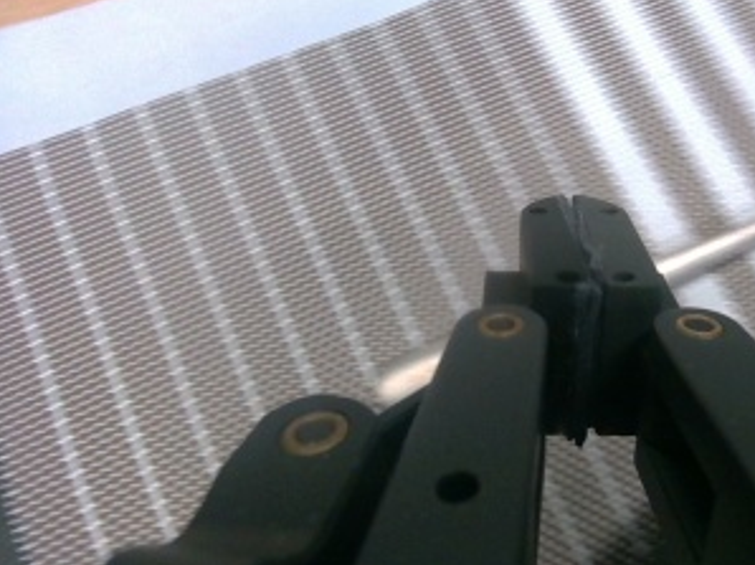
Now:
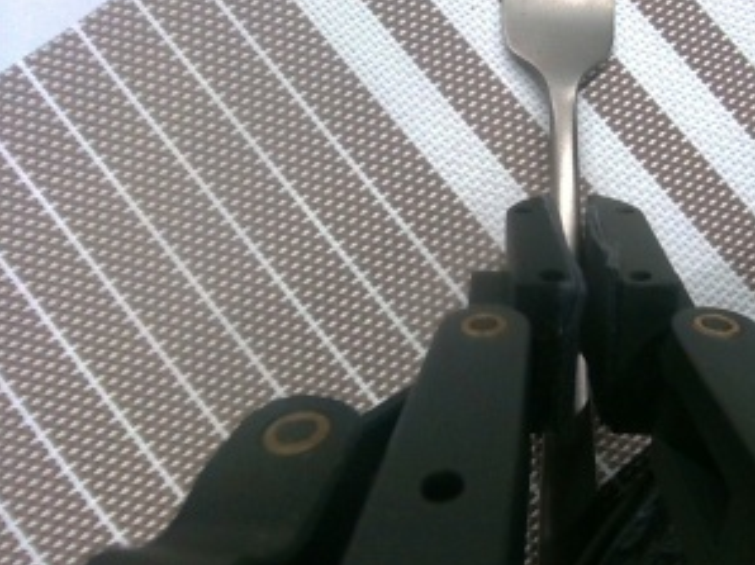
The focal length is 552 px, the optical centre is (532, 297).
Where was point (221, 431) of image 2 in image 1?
[408, 335]
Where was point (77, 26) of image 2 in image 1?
[373, 20]
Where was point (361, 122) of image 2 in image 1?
[562, 134]
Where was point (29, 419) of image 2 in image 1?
[266, 288]
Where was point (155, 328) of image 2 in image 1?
[376, 244]
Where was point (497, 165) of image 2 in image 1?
[658, 189]
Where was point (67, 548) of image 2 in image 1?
[269, 394]
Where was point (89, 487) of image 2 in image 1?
[297, 352]
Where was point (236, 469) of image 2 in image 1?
on the gripper
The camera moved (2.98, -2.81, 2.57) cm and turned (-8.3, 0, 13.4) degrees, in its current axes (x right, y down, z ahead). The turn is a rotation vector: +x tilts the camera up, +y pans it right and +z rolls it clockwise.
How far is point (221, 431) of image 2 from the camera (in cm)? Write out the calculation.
Same point in image 1: (408, 335)
Lens distortion: small
Corrected for the turn = (408, 335) rotated by (8.3, 0, -13.4) degrees = (411, 283)
Parallax in x = 411 - 221 = 190 px
Pixels from centre = 411 - 532 = -121 px
Depth = (focal length * move right - pixels from centre * move ahead) / parallax = (552 * 2.98 - (-121) * 2.57) / 190 = (1644.96 - (-310.97)) / 190 = 1955.93 / 190 = 10.3 cm
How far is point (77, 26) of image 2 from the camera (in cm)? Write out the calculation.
Same point in image 1: (373, 20)
Lens distortion: small
Corrected for the turn = (373, 20) rotated by (8.3, 0, -13.4) degrees = (285, -38)
Parallax in x = 285 - 77 = 208 px
Pixels from centre = 285 - 532 = -247 px
Depth = (focal length * move right - pixels from centre * move ahead) / parallax = (552 * 2.98 - (-247) * 2.57) / 208 = (1644.96 - (-634.79)) / 208 = 2279.75 / 208 = 11.0 cm
